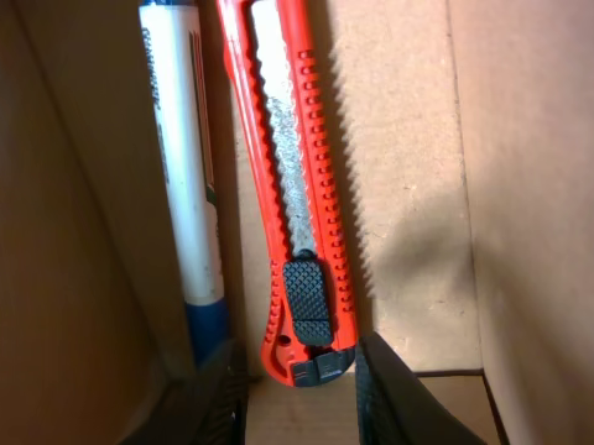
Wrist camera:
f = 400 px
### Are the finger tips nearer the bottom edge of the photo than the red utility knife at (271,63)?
Yes.

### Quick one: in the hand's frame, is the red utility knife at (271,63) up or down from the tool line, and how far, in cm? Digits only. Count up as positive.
6.5

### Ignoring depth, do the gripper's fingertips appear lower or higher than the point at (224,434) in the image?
Higher.

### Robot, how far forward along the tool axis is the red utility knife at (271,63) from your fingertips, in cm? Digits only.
4.9

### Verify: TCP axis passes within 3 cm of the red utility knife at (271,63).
No.

